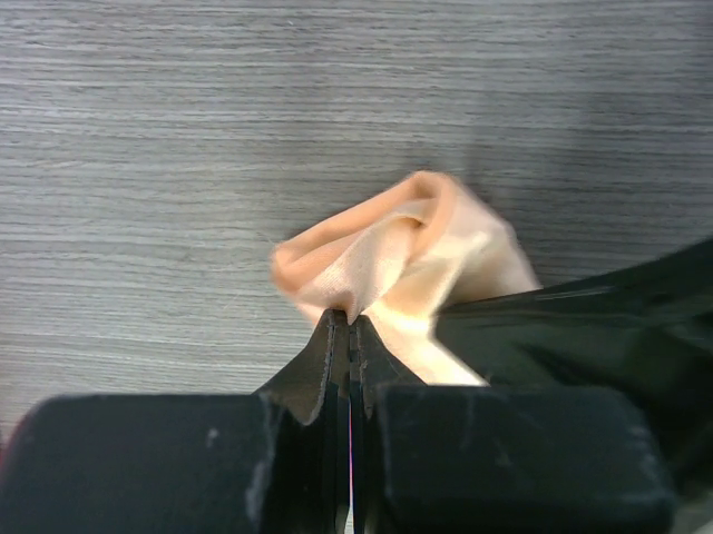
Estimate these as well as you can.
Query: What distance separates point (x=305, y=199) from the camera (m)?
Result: around 0.16 m
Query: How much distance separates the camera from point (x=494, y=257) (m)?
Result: around 0.15 m
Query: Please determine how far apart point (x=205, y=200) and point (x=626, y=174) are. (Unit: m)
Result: around 0.15 m
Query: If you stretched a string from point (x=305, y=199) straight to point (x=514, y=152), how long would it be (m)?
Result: around 0.08 m
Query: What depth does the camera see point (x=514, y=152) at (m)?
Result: around 0.15 m
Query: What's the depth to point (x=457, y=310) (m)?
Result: around 0.15 m
